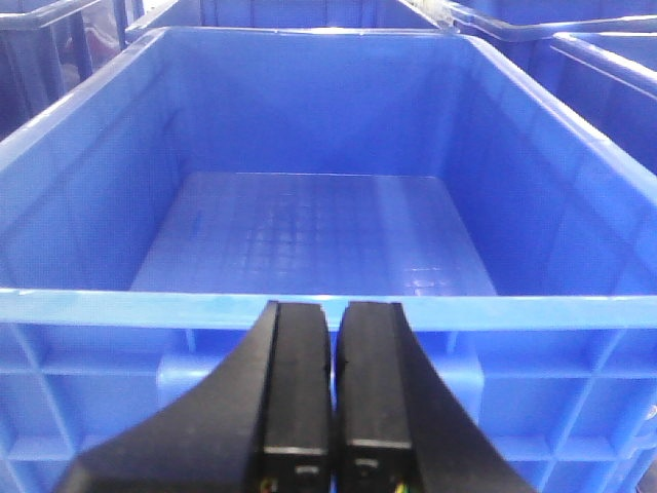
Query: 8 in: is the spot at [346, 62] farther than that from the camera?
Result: yep
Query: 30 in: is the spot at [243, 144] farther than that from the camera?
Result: nope
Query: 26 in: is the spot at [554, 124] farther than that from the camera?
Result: nope
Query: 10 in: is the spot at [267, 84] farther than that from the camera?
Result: yep
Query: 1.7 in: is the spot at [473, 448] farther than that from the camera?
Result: yep
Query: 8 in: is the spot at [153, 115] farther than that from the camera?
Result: yep
